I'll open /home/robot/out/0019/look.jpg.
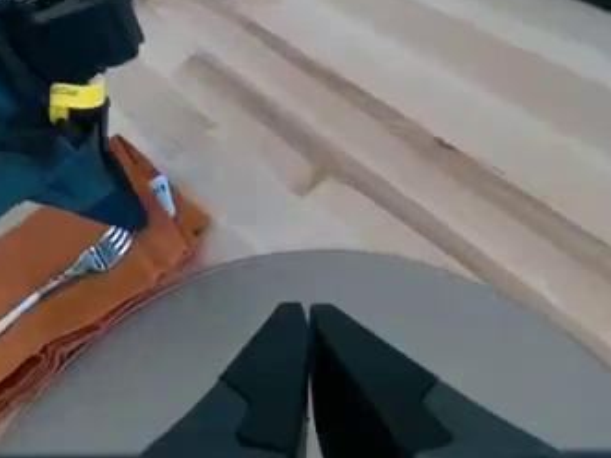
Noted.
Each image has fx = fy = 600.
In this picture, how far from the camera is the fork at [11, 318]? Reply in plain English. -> Roughly 36.8cm.
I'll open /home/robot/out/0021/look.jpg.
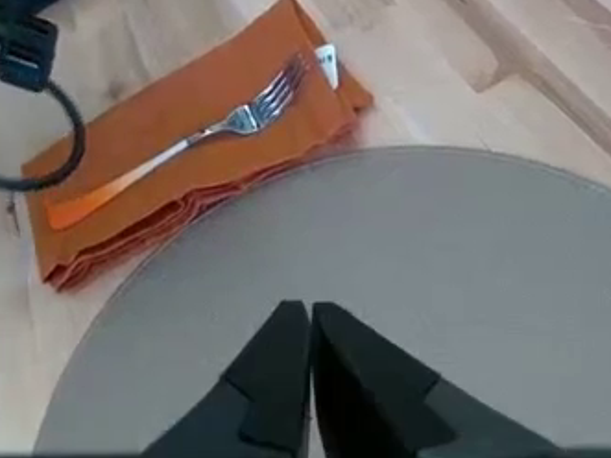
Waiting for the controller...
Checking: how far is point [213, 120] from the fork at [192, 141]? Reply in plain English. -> It's about 1.9cm.
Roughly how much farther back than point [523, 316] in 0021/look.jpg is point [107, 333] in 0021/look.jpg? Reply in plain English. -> Roughly 6.1cm farther from the camera.
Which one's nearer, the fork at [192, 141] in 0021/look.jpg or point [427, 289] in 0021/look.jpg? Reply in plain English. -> Point [427, 289] in 0021/look.jpg is nearer.
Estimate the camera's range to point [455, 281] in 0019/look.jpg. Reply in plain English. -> It's about 32.6cm away.
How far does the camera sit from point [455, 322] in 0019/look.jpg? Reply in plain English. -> Close to 31.4cm.
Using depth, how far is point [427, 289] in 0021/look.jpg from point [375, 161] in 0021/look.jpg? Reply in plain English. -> Looks like 8.5cm.
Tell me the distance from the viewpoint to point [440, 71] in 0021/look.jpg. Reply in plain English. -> It's roughly 37.2cm from the lens.
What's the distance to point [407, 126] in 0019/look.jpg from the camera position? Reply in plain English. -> Close to 39.2cm.
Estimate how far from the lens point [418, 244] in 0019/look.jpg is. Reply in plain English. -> About 34.4cm from the camera.
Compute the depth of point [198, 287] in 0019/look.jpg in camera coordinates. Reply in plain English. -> Close to 36.3cm.
